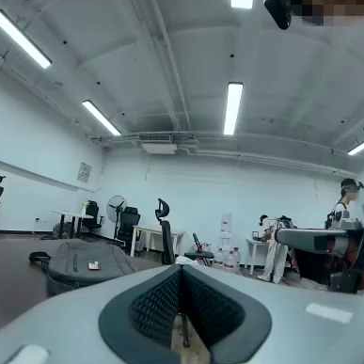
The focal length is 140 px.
From this vantage point, how far off is the backpack at (85,263)? Round it.
approx. 44 cm
The surface at (138,182) — depth? Round it.
approx. 412 cm
How far are the backpack at (85,263) and the surface at (221,245) from each other? Round it.
approx. 317 cm
From the camera, how far is the surface at (221,245)? Round it.
approx. 307 cm
Checking: how far is the surface at (69,186) from my camera right now? Round it.
approx. 335 cm
Estimate the depth separation of the surface at (165,154) relative to the surface at (162,99). Round it.
approx. 141 cm
